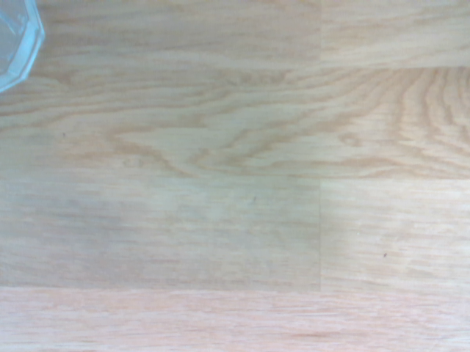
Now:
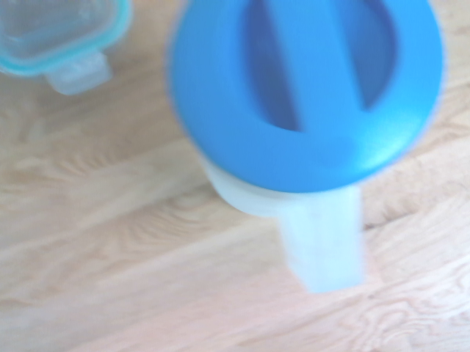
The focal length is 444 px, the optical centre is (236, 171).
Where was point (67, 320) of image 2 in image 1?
[232, 227]
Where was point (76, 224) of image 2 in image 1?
[311, 50]
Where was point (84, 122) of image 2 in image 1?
out of view
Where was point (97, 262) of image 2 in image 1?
[325, 139]
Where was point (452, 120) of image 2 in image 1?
out of view
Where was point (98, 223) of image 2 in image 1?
[353, 64]
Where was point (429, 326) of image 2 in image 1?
out of view
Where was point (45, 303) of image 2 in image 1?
[203, 177]
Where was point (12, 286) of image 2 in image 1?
[151, 121]
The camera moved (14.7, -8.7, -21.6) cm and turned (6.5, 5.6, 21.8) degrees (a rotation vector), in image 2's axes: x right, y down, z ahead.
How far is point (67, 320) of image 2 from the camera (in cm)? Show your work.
Same point in image 1: (232, 227)
Lens distortion: small
Corrected for the turn = (232, 227) rotated by (-6.5, -5.6, -21.8) degrees = (220, 284)
Parallax in x = 220 - 67 = 153 px
Pixels from centre = 220 - 236 = -16 px
Depth = (focal length · move right - pixels from centre · move ahead) / parallax = (444 · 14.7 - (-16) · (-21.6)) / 153 = (6526.8 - 345.6) / 153 = 6181.2 / 153 = 40.4 cm
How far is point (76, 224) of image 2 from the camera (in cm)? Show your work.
Same point in image 1: (311, 50)
Lens distortion: small
Corrected for the turn = (311, 50) rotated by (-6.5, -5.6, -21.8) degrees = (227, 92)
Parallax in x = 227 - 76 = 151 px
Pixels from centre = 227 - 236 = -9 px
Depth = (focal length · move right - pixels from centre · move ahead) / parallax = (444 · 14.7 - (-9) · (-21.6)) / 151 = (6526.8 - 194.4) / 151 = 6332.4 / 151 = 41.9 cm
